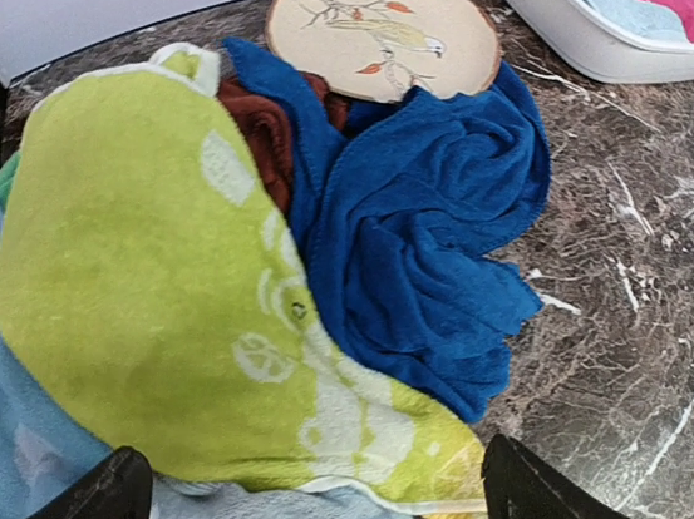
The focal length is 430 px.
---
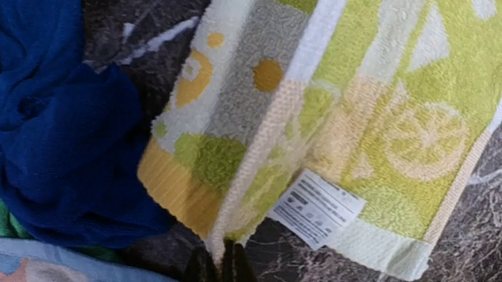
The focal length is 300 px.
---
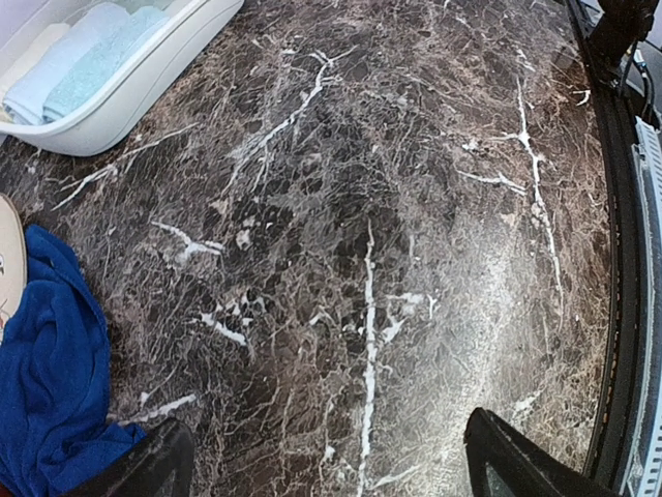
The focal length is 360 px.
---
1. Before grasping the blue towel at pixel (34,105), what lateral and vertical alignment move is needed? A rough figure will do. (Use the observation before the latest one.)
Left 4 inches; up 1 inch.
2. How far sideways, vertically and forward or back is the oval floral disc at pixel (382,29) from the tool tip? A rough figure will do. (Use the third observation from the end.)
Right 2 inches; up 5 inches; forward 13 inches.
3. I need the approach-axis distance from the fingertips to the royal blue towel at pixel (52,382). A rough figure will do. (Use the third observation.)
3 inches.
